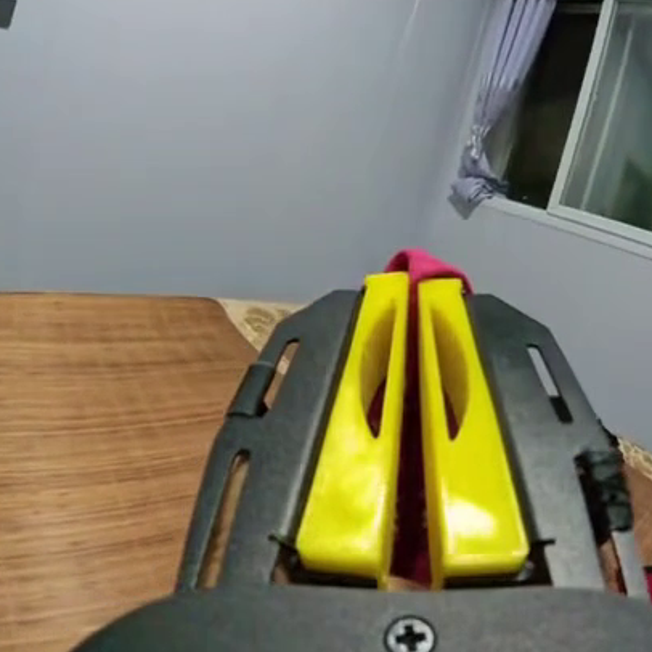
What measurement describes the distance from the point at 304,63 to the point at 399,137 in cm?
113.3

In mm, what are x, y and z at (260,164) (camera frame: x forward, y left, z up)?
(3219, 506, 1175)

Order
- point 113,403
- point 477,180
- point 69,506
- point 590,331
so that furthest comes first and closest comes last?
point 477,180 → point 590,331 → point 113,403 → point 69,506

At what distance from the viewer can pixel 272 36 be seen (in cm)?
279.3

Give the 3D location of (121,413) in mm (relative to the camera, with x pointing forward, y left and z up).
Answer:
(1455, 693, -297)

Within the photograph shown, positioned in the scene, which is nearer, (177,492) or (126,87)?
(177,492)

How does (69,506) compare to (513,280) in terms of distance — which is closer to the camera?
(69,506)

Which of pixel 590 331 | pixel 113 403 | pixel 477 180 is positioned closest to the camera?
pixel 113 403

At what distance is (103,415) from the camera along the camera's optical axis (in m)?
1.419

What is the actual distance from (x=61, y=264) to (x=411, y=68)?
316.4 cm

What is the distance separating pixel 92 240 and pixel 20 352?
1492mm

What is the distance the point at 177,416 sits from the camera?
153.2 cm

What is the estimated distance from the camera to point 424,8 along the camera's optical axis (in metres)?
3.248

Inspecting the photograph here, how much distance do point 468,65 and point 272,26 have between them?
207.0cm

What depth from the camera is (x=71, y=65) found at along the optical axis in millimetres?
2283

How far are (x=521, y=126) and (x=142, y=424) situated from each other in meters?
3.995

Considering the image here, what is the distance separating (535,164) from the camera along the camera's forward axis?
363.7 centimetres

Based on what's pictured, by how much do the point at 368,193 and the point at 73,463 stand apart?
3.258 m

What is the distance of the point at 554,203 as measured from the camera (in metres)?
3.467

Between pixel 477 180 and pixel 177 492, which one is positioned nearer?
pixel 177 492

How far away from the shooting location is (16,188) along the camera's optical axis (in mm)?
2441

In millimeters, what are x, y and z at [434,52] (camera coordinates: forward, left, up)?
(3508, -902, 2453)

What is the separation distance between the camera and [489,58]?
366.4cm
